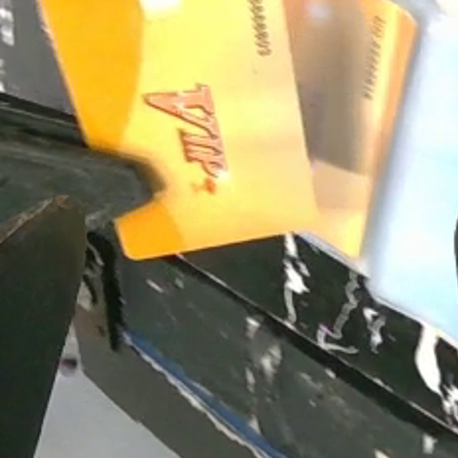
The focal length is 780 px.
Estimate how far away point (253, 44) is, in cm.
18.4
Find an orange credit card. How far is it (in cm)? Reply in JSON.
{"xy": [172, 38], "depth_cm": 18.0}
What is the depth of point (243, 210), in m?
0.207
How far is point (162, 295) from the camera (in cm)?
38.3
